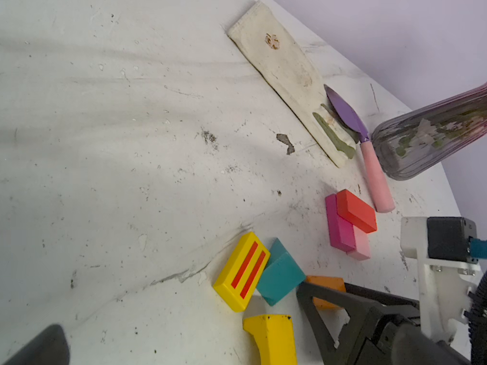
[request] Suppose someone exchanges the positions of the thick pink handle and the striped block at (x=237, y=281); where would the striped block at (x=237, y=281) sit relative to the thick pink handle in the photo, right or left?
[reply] Right
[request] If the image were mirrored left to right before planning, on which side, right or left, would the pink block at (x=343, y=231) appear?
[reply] Left
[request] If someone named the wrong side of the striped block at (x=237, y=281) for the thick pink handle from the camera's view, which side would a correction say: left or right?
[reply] Right
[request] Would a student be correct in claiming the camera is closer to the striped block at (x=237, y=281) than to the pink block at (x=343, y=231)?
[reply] Yes
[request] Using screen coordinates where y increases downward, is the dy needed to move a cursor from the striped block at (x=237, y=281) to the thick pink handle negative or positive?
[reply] Negative
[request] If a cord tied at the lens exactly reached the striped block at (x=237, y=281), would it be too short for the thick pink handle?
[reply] Yes
